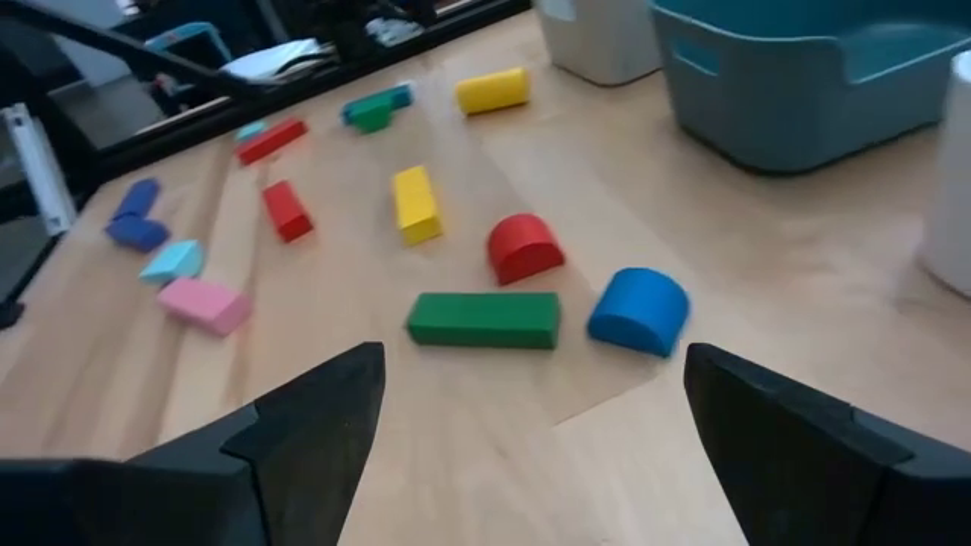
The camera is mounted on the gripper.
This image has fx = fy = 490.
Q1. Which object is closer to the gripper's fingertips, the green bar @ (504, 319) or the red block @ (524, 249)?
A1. The green bar.

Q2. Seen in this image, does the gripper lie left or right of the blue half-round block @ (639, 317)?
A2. Left.

